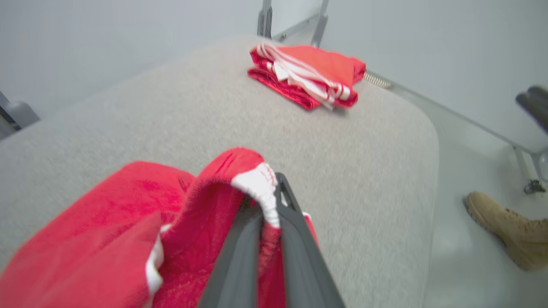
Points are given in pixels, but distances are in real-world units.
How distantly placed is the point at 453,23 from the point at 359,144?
0.886m

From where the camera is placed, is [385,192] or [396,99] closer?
[385,192]

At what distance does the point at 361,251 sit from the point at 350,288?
3.7 centimetres

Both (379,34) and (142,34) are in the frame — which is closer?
(142,34)

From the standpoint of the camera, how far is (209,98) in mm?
303

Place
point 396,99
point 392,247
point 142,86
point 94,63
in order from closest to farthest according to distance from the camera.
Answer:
point 392,247, point 142,86, point 396,99, point 94,63

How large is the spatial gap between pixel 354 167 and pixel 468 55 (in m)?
0.929

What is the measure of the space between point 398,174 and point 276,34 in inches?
46.63

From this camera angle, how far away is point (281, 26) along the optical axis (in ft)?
3.891

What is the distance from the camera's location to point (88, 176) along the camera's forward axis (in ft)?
0.682

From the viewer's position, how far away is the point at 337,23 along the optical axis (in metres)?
1.021

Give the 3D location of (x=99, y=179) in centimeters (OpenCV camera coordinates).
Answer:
(-17.5, 1.6, 20.7)

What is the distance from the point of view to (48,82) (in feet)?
1.539

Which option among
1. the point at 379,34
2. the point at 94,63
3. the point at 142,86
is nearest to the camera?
the point at 142,86

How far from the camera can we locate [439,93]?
0.923 meters

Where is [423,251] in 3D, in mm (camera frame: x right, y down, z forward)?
(164, 96, 224)

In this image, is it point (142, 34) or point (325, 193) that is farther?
point (142, 34)

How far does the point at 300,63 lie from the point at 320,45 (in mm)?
934

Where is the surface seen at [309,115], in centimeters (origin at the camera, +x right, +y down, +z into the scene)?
(5.3, -7.2, 31.5)

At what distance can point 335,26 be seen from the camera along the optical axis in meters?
1.033

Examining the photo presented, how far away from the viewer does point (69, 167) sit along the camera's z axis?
0.697 feet

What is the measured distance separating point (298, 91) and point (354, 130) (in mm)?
106

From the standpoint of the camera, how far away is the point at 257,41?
0.452m
